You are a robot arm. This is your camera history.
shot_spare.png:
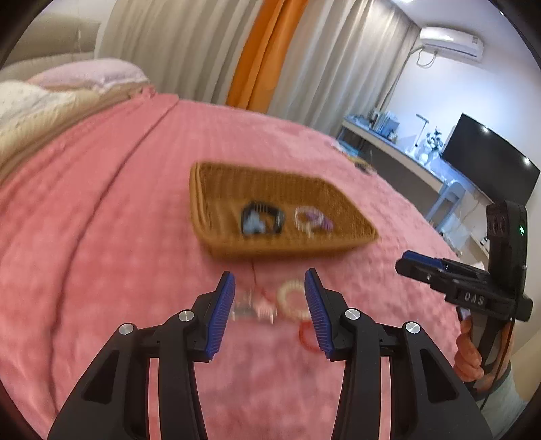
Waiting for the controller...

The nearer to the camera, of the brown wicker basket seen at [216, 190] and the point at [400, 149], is the brown wicker basket seen at [216, 190].
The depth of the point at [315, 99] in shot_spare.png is 184.2 centimeters.
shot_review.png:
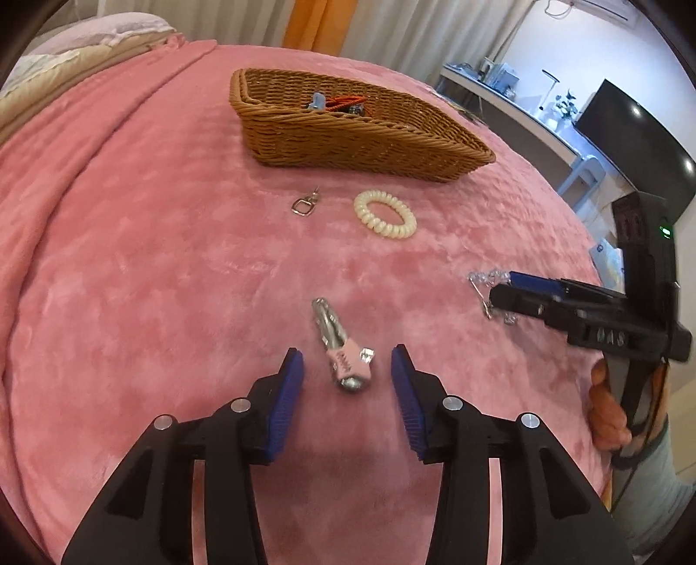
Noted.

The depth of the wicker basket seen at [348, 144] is 19.9 centimeters.
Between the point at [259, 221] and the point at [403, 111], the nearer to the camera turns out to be the point at [259, 221].
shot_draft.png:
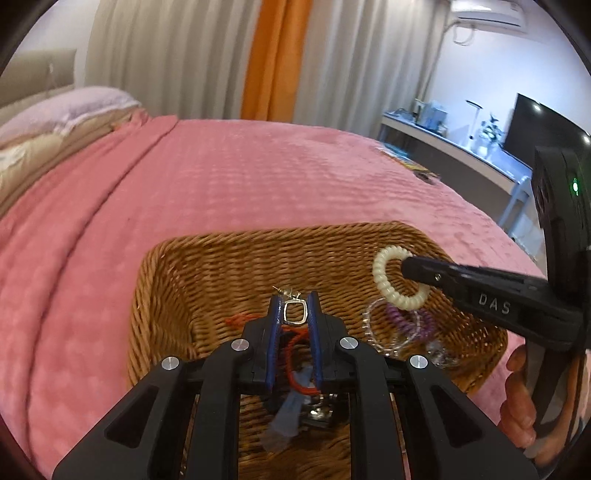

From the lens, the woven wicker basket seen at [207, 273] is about 17.6 centimeters away.
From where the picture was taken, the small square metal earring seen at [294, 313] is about 11.6 centimeters away.
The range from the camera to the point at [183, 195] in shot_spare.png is 32.7 centimeters.
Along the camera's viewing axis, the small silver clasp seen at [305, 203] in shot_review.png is 18.6 centimeters out.
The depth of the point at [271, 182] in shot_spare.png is 37.8 centimeters.
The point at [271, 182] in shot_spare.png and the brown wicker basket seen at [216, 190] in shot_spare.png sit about 10.1 centimeters from each other.
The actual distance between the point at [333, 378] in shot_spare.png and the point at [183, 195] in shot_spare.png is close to 34.0 centimeters.
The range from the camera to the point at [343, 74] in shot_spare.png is 169.4 centimeters.
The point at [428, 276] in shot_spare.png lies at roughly 15.1 centimeters from the camera.
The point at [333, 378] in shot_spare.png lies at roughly 16.7 centimeters from the camera.
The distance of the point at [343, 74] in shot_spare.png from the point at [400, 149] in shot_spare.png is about 105.6 centimeters.
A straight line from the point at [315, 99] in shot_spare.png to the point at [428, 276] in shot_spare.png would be 218.4 centimeters long.
